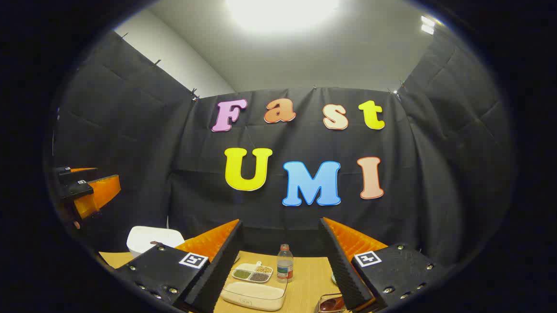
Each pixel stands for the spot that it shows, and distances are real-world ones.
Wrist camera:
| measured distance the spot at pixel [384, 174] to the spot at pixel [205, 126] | 137.3 centimeters |
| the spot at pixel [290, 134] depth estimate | 102.1 centimeters |
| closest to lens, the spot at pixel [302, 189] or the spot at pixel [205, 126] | the spot at pixel [302, 189] |
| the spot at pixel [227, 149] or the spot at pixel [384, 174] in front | the spot at pixel [384, 174] |
